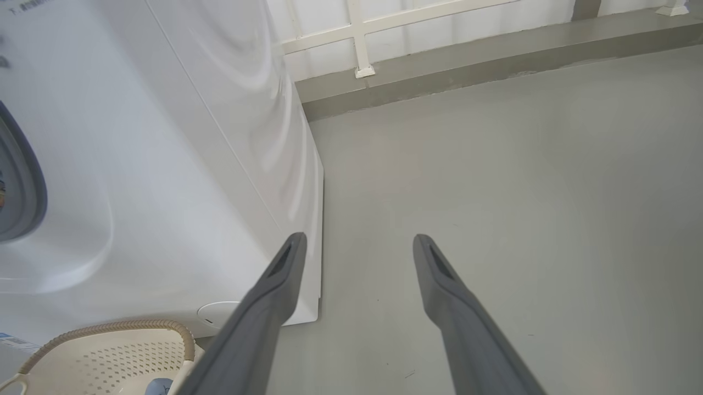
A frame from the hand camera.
Prompt: What distance separates the point at x=252, y=204 from the camera?
Response: 0.28 meters, roughly.

Prompt: What distance separates the point at x=430, y=153 from the camera?
Response: 0.68 meters, roughly.

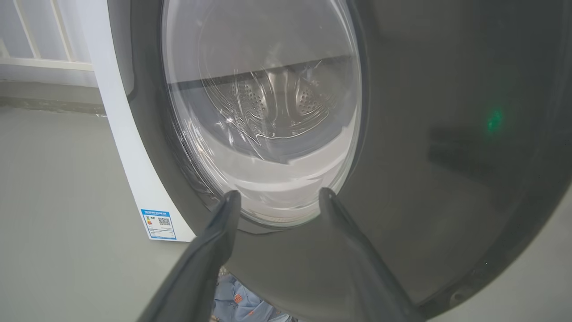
Prompt: What distance separates the point at x=144, y=286 from the camera?
Response: 0.49 meters, roughly.

Prompt: What distance separates the point at x=65, y=211 from the camera?
Response: 0.63 meters, roughly.

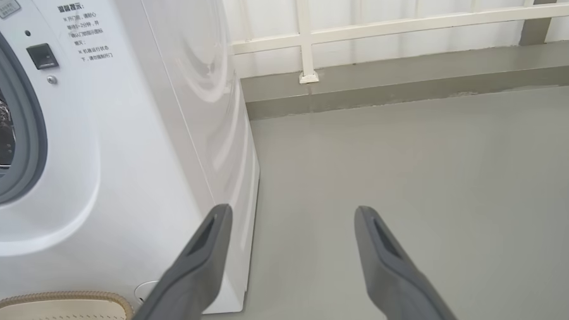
Prompt: What distance separates the point at x=378, y=243 from the camera?
Response: 0.09 meters, roughly.

Prompt: What distance separates the point at x=365, y=74 from the camera?
Response: 1.11 meters, roughly.

